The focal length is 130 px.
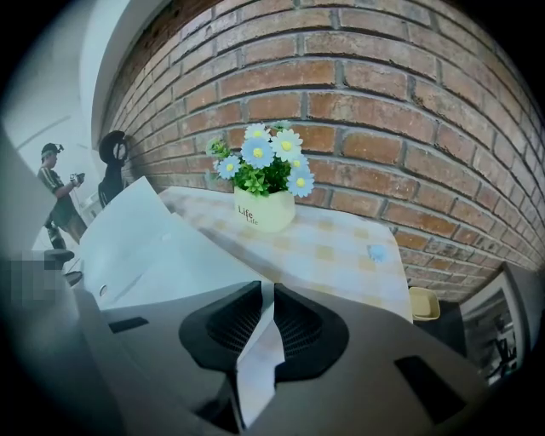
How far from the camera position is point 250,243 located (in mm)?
228

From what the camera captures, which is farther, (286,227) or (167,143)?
(167,143)

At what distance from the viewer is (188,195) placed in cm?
40.2

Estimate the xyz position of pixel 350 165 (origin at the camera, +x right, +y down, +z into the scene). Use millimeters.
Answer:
(150, -102, 211)

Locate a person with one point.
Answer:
(60, 192)

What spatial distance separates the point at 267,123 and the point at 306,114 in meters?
0.078

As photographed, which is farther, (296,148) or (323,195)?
(323,195)

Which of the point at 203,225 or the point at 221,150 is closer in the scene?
the point at 221,150

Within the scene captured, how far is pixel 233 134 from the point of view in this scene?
0.260m

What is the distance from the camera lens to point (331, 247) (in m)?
0.208

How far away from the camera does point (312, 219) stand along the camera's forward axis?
264 millimetres

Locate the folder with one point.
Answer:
(146, 248)

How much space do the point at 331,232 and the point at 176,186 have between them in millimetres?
593

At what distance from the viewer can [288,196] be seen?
0.226m

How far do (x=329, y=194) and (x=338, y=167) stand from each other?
0.201 feet

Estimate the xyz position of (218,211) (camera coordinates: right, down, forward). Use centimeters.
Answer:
(-13.3, -2.0, 31.3)

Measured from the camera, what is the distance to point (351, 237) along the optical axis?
0.220 m

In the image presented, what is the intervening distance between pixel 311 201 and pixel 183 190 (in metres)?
0.458

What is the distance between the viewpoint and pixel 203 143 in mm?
303
